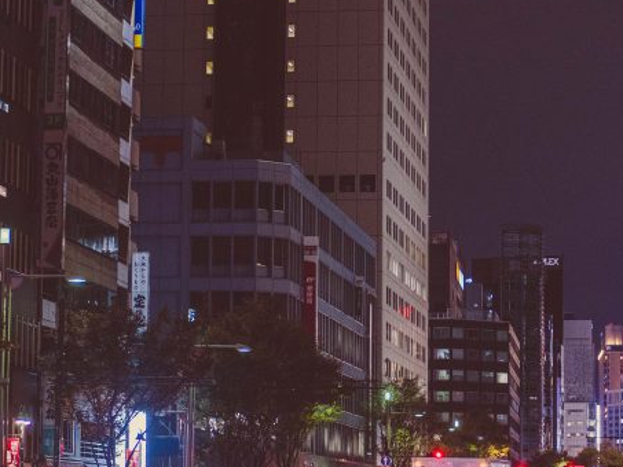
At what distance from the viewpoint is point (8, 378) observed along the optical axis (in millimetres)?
70768

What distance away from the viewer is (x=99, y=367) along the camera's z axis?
72.6 metres

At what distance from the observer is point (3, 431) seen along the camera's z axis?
196 feet

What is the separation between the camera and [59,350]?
72.2 m

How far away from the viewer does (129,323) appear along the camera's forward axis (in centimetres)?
7385

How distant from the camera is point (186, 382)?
72.8m

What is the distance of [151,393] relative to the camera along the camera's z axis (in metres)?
73.2
